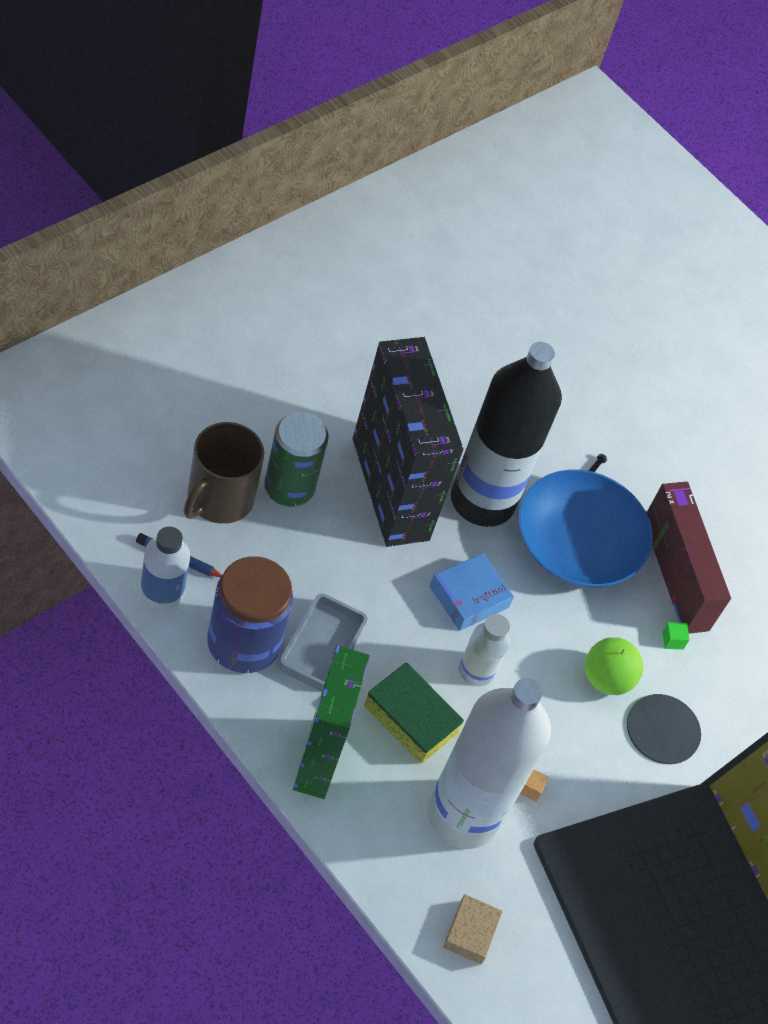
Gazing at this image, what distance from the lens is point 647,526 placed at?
7.540 feet

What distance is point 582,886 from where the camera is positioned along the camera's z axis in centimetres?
203.8

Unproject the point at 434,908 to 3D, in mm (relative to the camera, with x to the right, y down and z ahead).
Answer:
(57, 446, 2005)

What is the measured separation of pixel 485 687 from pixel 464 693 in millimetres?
29

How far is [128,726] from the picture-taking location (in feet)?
9.502

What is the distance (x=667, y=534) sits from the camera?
2.282 m

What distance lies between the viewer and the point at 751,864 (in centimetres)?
207.9

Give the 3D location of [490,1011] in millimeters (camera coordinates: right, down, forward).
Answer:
(117, 547, 1951)

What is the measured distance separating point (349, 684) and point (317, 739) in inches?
2.77

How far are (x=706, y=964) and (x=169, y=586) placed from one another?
755 mm

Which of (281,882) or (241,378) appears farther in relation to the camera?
(281,882)

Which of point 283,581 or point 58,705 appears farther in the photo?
point 58,705

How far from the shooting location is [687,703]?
2.210 metres

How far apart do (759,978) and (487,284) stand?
3.392ft

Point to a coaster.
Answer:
(664,729)

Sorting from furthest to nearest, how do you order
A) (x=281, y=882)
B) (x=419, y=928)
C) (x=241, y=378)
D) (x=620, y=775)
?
(x=281, y=882) → (x=241, y=378) → (x=620, y=775) → (x=419, y=928)

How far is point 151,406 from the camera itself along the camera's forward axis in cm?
231.4

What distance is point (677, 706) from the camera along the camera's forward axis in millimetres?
2201
